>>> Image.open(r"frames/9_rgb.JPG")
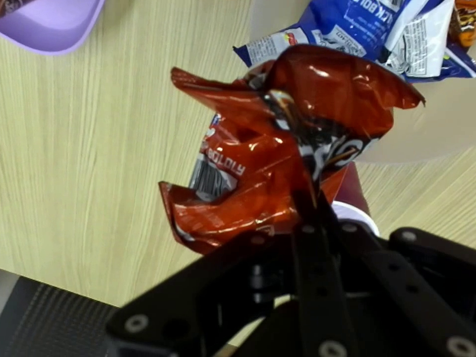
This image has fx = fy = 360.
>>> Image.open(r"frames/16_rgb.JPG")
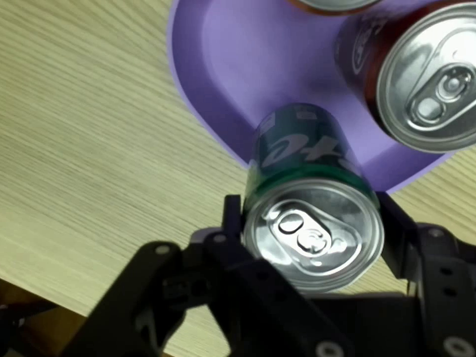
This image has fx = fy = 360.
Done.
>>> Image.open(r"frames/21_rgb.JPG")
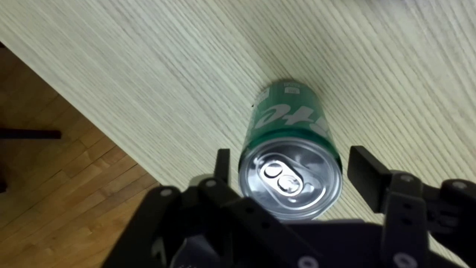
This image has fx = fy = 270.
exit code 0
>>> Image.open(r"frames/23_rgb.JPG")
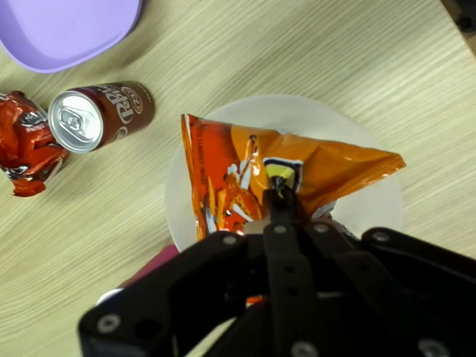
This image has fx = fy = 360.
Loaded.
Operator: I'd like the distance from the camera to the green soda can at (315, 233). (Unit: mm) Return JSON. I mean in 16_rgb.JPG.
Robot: {"answer_mm": 140}
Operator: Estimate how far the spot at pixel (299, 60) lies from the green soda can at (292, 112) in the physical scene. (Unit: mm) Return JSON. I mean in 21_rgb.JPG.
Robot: {"answer_mm": 76}
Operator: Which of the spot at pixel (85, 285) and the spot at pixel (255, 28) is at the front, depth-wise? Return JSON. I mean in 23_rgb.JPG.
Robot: {"answer": "spot at pixel (255, 28)"}
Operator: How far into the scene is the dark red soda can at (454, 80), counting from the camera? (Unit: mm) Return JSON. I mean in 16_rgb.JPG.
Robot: {"answer_mm": 131}
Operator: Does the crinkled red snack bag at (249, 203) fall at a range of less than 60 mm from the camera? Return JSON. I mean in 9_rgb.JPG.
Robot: {"answer": false}
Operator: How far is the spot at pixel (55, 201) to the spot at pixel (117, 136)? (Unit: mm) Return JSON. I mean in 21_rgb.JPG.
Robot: {"answer_mm": 1434}
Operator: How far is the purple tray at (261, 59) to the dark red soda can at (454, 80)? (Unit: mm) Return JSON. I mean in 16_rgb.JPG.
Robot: {"answer_mm": 131}
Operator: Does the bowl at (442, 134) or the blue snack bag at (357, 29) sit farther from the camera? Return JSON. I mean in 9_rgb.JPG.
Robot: {"answer": "bowl"}
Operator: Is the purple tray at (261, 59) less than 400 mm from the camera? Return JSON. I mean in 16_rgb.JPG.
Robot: {"answer": true}
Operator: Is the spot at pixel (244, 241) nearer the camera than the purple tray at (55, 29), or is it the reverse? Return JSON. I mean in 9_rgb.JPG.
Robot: {"answer": "spot at pixel (244, 241)"}
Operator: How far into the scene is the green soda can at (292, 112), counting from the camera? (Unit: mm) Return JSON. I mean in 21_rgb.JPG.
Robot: {"answer_mm": 157}
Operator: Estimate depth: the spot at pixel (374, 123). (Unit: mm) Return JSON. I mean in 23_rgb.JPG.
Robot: {"answer_mm": 355}
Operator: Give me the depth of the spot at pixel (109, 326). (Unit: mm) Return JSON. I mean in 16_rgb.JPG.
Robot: {"answer_mm": 85}
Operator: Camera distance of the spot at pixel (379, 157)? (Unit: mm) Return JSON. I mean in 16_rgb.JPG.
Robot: {"answer_mm": 256}
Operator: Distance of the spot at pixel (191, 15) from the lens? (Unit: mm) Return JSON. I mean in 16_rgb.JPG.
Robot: {"answer_mm": 219}
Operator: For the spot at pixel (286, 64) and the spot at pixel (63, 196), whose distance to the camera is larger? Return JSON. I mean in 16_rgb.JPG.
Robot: {"answer": "spot at pixel (63, 196)"}
